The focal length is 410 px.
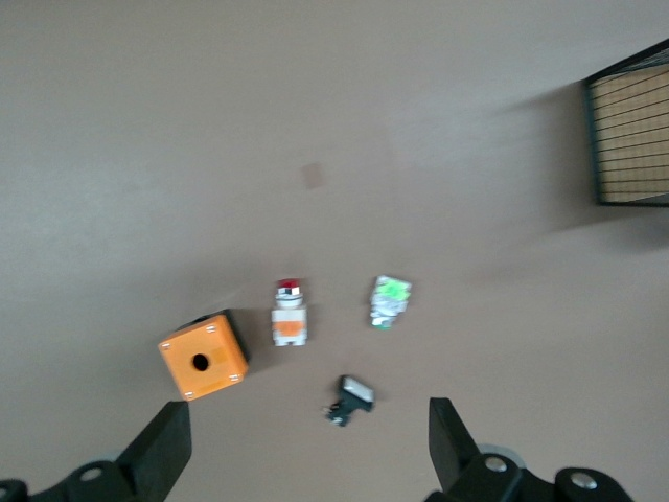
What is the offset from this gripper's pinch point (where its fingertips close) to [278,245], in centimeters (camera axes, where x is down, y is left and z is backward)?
(-7.5, 6.4, -34.7)

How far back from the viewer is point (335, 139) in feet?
1.621

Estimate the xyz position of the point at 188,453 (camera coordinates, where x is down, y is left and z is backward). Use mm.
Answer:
(72, 55, -147)

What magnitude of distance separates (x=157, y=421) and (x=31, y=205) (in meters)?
0.498

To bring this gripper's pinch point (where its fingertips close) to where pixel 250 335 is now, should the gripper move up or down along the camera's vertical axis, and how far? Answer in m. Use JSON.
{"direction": "down", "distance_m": 0.041}

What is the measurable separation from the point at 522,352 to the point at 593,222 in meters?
0.192

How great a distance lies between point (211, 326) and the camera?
46.1 cm

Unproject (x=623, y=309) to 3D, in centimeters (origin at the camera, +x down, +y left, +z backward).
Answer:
(7.1, -37.9, -53.3)

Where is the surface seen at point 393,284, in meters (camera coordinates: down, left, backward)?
(0.036, -0.068, -0.495)

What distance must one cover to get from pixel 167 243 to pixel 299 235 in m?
0.166

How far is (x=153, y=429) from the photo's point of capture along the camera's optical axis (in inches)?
4.98

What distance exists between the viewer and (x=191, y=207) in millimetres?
502

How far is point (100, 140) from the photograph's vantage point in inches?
19.18

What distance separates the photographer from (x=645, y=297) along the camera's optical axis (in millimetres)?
531

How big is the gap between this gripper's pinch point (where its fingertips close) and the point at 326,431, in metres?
0.423

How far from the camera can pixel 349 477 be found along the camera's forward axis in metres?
0.559

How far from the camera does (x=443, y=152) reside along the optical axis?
0.499 m

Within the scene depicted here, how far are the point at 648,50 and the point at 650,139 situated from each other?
0.127 metres

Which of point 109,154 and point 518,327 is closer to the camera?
point 109,154

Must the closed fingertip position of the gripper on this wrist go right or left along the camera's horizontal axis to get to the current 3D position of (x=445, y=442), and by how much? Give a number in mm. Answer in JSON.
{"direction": "right", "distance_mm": 44}

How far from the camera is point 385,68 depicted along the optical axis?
1.587ft

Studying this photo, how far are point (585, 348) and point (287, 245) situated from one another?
42.0cm

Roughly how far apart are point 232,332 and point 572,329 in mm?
444

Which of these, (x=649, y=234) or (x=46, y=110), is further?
(x=649, y=234)
